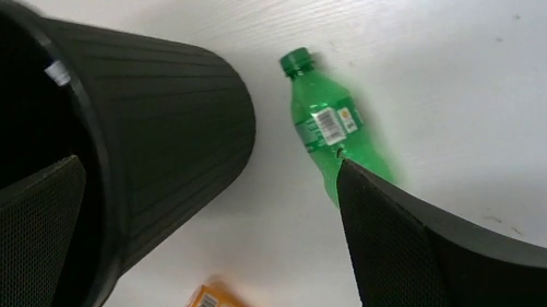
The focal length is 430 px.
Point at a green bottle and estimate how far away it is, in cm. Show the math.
Location: (330, 127)
Endpoints: (301, 136), (356, 109)
Size in pixels = sqrt((356 - 301)^2 + (136 - 109)^2) = 61 px
Physical size: about 5.6 cm
Depth = focal length * physical size / size in pixels = 430 * 5.6 / 61 = 39.5 cm
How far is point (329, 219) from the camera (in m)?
0.457
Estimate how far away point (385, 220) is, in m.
0.103
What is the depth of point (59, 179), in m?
0.130
